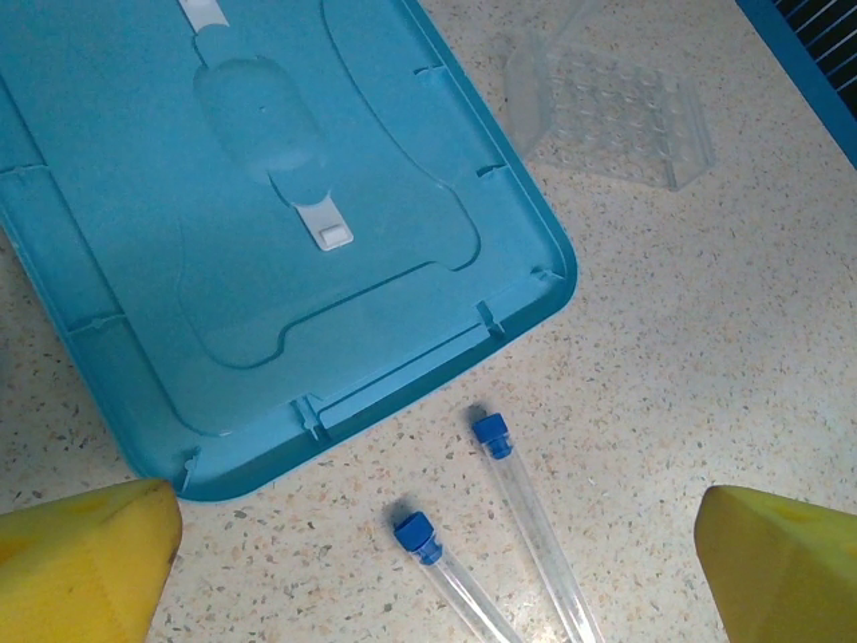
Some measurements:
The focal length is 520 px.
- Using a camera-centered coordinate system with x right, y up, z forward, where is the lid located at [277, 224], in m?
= (-0.073, 0.047, 0.254)
